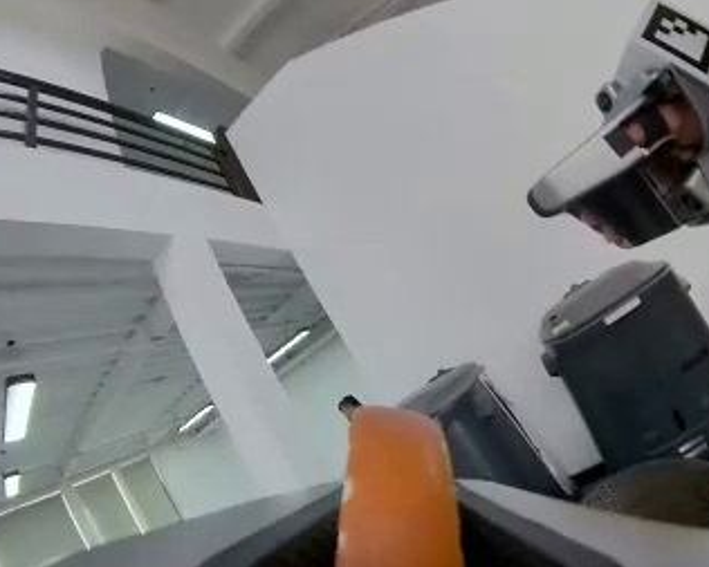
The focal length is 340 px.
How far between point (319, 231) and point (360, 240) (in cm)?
31.8

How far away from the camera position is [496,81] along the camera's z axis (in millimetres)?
1783

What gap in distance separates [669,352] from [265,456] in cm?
161.0

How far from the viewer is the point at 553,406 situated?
5.347 ft

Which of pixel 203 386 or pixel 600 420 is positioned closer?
pixel 600 420

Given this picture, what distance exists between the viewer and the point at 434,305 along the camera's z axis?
1.961 meters

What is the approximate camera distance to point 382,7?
186.20 inches

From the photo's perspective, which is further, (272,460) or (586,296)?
(272,460)

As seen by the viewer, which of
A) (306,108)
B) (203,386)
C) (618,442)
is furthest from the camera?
(203,386)

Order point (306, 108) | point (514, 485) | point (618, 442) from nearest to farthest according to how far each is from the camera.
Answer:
point (618, 442), point (514, 485), point (306, 108)

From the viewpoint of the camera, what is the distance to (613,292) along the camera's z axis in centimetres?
97.9

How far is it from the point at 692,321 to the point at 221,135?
135.29 inches

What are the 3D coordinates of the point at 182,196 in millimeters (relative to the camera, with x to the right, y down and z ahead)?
(-980, -509, 1844)

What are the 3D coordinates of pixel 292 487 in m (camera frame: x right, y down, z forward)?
(-0.278, 0.859, 1.281)

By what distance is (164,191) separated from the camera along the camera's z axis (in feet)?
5.719

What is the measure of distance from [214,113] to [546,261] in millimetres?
5069

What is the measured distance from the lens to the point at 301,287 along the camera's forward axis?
3.849 meters

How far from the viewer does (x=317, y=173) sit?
2.338 meters

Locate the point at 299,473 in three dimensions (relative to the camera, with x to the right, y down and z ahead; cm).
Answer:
(-24.6, 80.0, 129.6)

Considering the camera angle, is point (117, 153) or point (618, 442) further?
point (117, 153)

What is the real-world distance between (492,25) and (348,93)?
103.9 centimetres

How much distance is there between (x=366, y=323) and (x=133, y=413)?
3853 mm

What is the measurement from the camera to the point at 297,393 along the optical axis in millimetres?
5442
